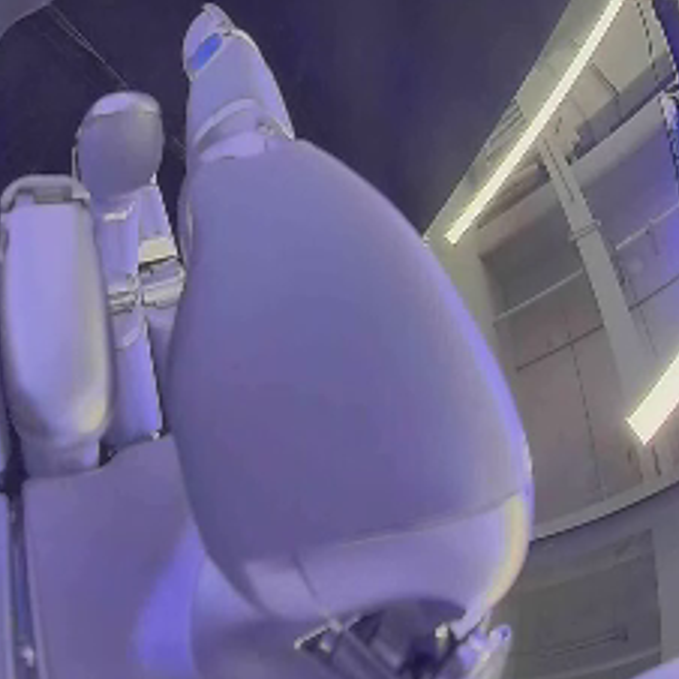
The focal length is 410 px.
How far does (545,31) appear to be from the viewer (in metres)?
1.167

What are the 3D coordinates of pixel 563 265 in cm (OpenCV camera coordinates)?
(160.9, -32.1, 274.5)

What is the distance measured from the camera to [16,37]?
1.614 ft

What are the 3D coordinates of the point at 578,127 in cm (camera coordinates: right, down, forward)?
(192.0, -114.1, 275.6)

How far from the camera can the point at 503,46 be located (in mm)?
1155

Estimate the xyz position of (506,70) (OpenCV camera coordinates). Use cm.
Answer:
(60.0, -67.0, 120.4)

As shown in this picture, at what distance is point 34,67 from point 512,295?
3.049 metres

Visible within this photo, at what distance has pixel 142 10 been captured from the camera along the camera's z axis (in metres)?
0.728

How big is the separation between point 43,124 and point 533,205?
2.981 meters

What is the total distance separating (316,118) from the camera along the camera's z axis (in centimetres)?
107.6

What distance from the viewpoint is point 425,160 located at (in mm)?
1289

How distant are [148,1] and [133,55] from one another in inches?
4.54

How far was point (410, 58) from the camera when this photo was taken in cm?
107.2

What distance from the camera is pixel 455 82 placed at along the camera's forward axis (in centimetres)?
116.6

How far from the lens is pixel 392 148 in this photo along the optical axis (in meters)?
1.223
